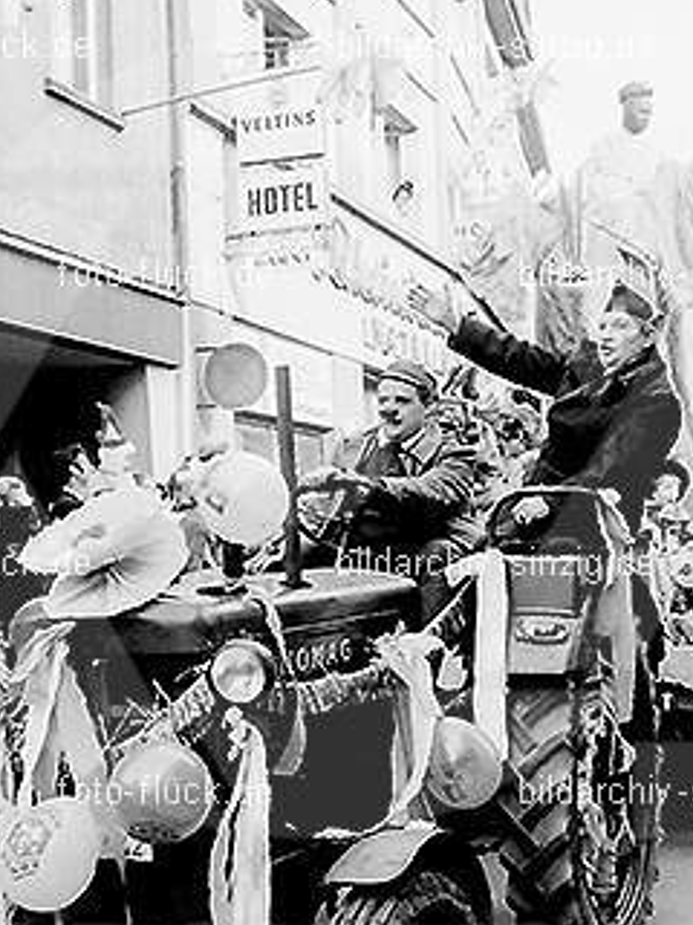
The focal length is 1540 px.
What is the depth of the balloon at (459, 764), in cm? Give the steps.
Edge pixels: (457, 716), (457, 812)
True size ≈ 26.3 cm
Apparent size = 812 − 716 = 96 px
Distance from the camera = focal length × true size / apparent size = 1540 × 26.3 / 96 = 421.9 cm
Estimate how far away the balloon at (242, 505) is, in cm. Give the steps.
Edge pixels: (242, 450), (242, 547)
True size ≈ 25.7 cm
Apparent size = 547 − 450 = 97 px
Distance from the camera = focal length × true size / apparent size = 1540 × 25.7 / 97 = 408.0 cm
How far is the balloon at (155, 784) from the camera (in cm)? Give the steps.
Edge pixels: (163, 737), (163, 845)
True size ≈ 25.4 cm
Apparent size = 845 − 737 = 108 px
Distance from the camera = focal length × true size / apparent size = 1540 × 25.4 / 108 = 362.2 cm
